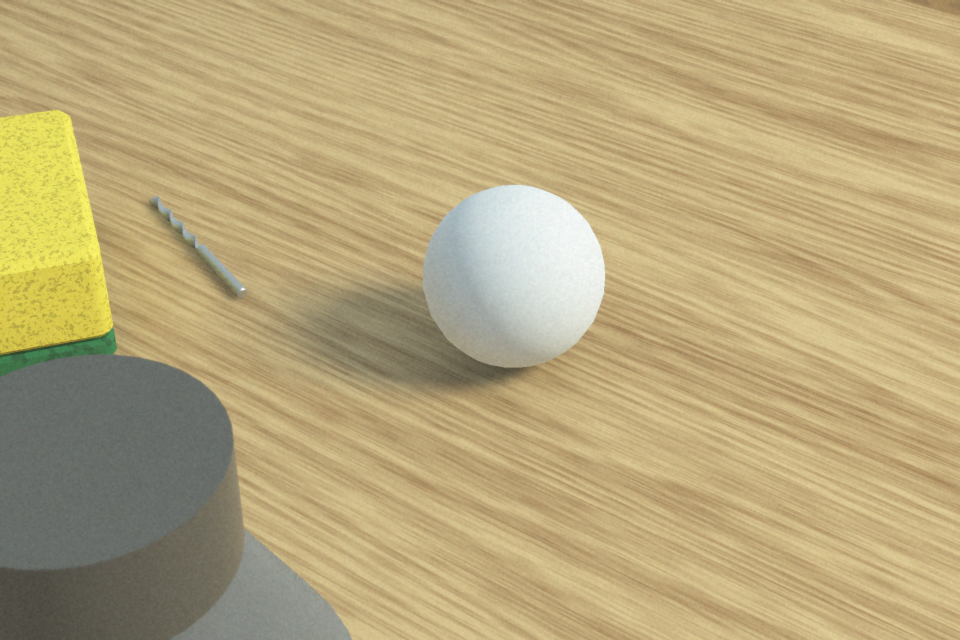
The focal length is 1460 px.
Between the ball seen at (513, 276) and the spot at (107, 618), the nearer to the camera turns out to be the spot at (107, 618).
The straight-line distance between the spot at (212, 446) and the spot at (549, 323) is 19 centimeters.
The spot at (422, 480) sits 32 centimeters from the camera.
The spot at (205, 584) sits 14 centimeters from the camera.
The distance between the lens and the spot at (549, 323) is 33 centimeters.
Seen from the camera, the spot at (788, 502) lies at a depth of 31 centimeters.
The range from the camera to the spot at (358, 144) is 43 centimeters.
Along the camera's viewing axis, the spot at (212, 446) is 14 centimeters out.
